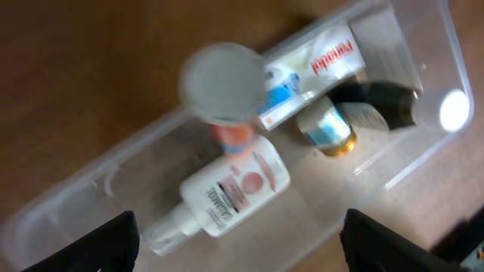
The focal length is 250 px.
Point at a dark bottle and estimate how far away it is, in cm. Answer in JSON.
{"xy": [380, 105], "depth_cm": 21.2}
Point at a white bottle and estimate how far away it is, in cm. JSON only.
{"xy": [231, 188], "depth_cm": 22.4}
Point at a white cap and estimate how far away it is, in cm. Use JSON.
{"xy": [441, 109], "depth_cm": 16.8}
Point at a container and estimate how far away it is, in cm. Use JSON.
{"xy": [101, 199], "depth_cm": 22.9}
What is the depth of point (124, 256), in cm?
8.5
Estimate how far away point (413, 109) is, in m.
0.187
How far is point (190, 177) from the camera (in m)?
0.228
